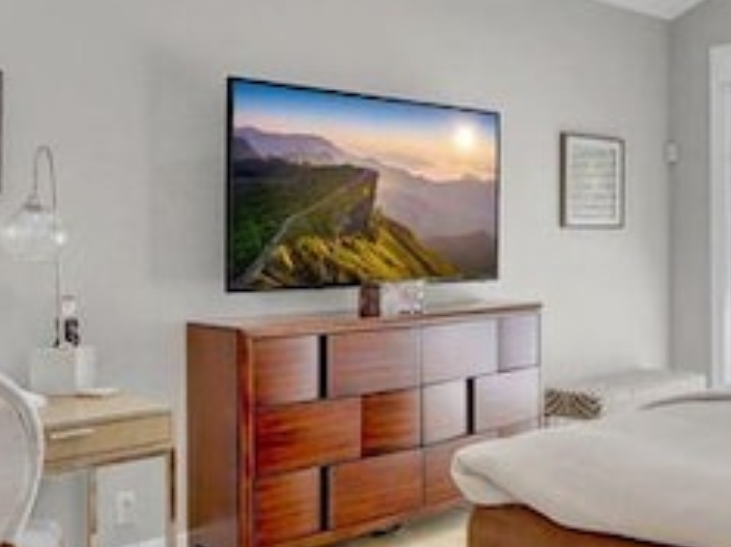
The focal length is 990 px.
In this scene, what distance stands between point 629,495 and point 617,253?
11.5 feet

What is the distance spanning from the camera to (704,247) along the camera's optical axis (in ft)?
18.1

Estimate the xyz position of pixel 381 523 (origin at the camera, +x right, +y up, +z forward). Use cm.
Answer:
(9, -98, 400)

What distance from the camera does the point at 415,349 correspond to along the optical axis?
410 centimetres

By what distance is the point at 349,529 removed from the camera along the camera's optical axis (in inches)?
154

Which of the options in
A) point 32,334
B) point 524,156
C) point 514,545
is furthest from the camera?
point 524,156

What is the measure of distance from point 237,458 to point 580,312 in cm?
227

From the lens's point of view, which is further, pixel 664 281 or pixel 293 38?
pixel 664 281

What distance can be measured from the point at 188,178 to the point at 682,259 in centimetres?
306

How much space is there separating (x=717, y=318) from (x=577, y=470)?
3.57 metres

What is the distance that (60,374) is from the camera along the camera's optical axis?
3445 millimetres

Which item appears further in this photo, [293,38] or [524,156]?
[524,156]

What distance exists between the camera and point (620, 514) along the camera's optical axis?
6.92 ft

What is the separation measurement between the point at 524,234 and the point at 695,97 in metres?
1.50

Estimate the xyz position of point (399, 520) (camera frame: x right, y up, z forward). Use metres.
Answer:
(0.16, -0.99, 4.07)

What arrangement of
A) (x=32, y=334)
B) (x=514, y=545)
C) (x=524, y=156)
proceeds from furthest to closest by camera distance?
(x=524, y=156)
(x=32, y=334)
(x=514, y=545)

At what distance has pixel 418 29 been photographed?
456cm

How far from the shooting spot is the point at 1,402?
8.73ft

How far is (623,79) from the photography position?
17.8 ft

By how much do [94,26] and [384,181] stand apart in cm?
127

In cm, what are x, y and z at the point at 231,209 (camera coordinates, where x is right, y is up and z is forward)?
(-47, 25, 396)

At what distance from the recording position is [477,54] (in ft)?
15.7

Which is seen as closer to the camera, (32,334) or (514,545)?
(514,545)
